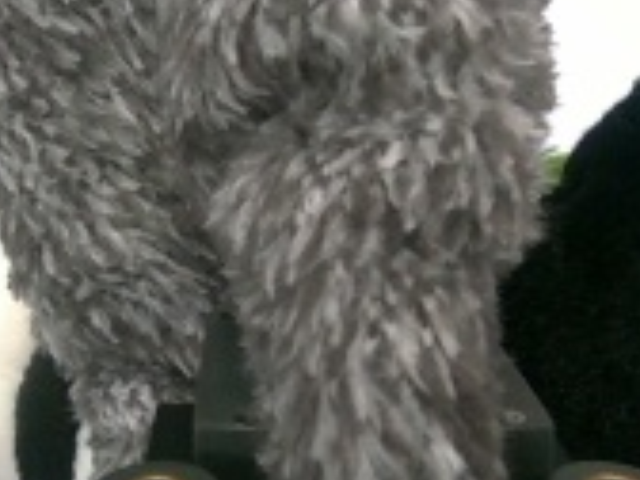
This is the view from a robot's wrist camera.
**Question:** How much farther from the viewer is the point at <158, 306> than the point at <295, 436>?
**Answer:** It's 29 mm farther away.

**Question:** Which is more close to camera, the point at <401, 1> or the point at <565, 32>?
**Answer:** The point at <401, 1> is nearer the lens.

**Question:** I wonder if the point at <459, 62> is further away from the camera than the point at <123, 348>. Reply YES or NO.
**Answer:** NO

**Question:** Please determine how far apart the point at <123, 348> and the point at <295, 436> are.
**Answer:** About 39 mm apart.

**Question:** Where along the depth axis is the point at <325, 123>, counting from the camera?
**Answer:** Approximately 77 mm.

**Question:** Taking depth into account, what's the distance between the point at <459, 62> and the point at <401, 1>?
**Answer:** approx 7 mm

